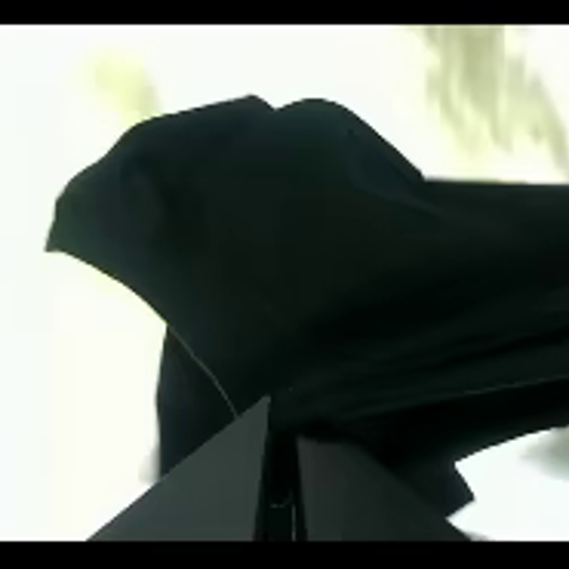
Does point x=50, y=59 sit beyond the 20 centimeters mark from the camera?
a) Yes
b) No
a
How far from the camera would you say point x=16, y=176 is?
a) 79.9 centimeters
b) 30.6 centimeters
c) 49.5 centimeters
c
What is the distance between the camera and point x=47, y=459?
a) 47.8 centimeters
b) 132.9 centimeters
c) 79.7 centimeters
a
Estimate the camera's range to point x=90, y=127.
a) 50.2 centimeters
b) 24.8 centimeters
a
Would point x=35, y=56 be more than 26 centimeters from the camera in this shot?
a) Yes
b) No
a
What is the direct line distance between point x=47, y=459 and point x=16, y=176?
a) 201.3 centimeters
b) 19.0 centimeters
c) 91.6 centimeters
d) 41.7 centimeters
b
What is the true 3D distance from point x=90, y=127 to point x=35, y=56?
a) 12.5 centimeters
b) 6.2 centimeters
b
Is point x=81, y=284 out past 77 centimeters from the camera?
a) No
b) Yes
a
